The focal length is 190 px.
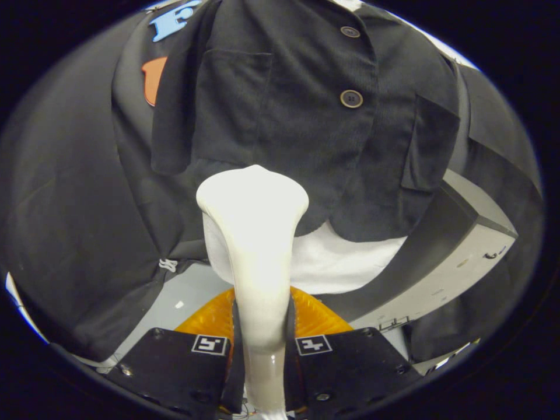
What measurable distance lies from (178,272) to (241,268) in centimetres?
115.4

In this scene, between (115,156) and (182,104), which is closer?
(182,104)

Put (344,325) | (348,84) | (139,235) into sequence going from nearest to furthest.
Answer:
(344,325) → (348,84) → (139,235)

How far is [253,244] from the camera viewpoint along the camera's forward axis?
114 millimetres

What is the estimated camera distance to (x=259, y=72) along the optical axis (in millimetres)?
124

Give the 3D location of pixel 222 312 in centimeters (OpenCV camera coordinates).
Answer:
(-3.4, 7.2, 9.4)

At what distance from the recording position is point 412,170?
168 mm

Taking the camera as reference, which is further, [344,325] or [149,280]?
[149,280]

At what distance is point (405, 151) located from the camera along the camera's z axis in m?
0.160

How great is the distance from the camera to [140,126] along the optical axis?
1.763ft

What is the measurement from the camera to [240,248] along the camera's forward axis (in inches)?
4.47

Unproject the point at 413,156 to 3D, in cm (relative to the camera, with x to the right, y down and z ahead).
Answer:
(14.9, -6.8, 15.9)

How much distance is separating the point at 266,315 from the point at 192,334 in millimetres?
49

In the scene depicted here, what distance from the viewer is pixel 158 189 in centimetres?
75.3

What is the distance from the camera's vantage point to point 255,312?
98mm

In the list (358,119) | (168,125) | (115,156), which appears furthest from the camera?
(115,156)

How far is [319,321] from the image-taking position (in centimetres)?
8.7

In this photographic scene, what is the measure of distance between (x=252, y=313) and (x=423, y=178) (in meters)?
0.240

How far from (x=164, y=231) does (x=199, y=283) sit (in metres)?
0.412

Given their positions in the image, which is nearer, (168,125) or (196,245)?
(168,125)

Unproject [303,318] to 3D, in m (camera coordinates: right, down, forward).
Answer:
(0.015, 0.073, 0.092)

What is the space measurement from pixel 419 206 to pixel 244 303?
0.242 meters

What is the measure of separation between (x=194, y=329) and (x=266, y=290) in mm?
52
